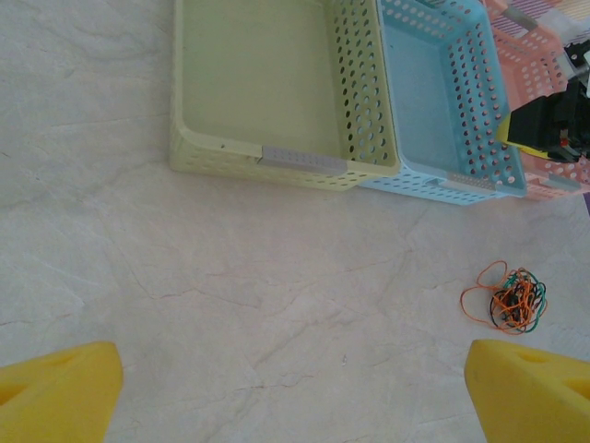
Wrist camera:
- farther target (the spot at [415, 387], the spot at [154, 423]): spot at [415, 387]
- lens-to-spot at [469, 283] distance (cm): 46.8
- the spot at [390, 247] distance from lens (cm): 42.1
- the spot at [75, 427] vs the spot at [210, 153] farther: spot at [210, 153]
- dist the spot at [75, 427] to the spot at [415, 387] (cm): 38.1
- the spot at [40, 352] depth (from camera) (cm): 24.7
